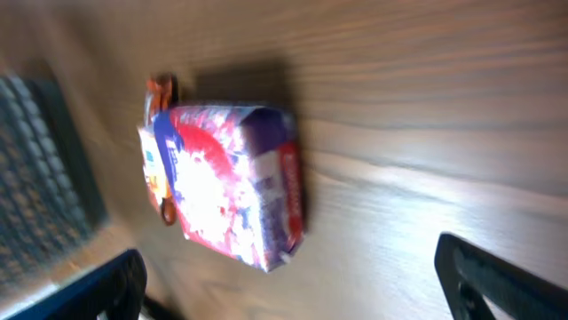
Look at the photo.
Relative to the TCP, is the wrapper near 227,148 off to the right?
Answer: Nope.
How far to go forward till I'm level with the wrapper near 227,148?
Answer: 4.1 in forward.
